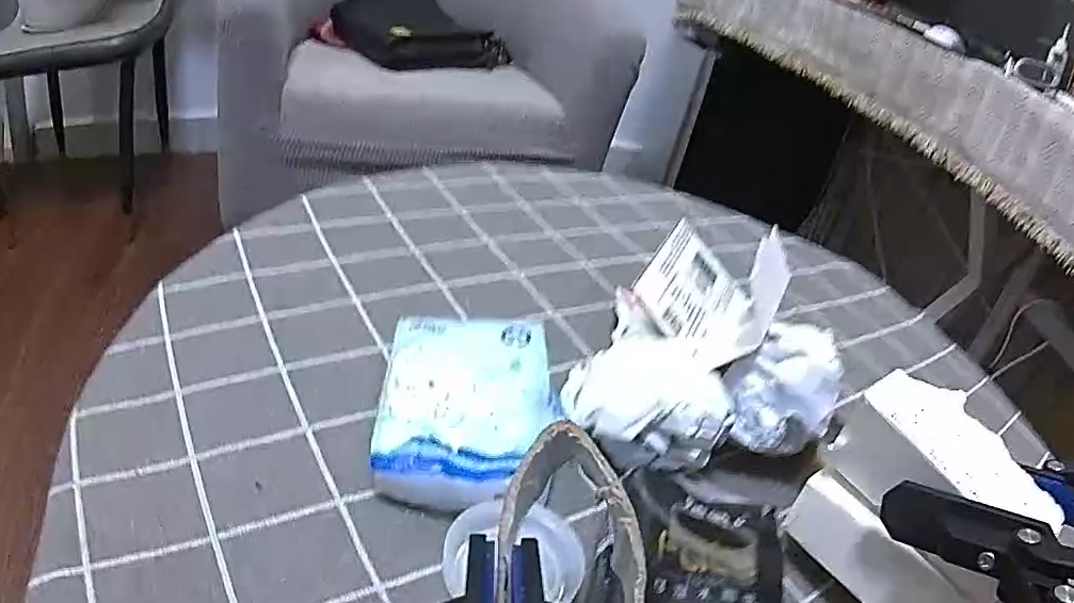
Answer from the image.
the round table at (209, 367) depth estimate (centimetres):
22.6
the blue tissue pack camera range (centimetres):
21.1
width across the blue tissue pack (centimetres):
6.1
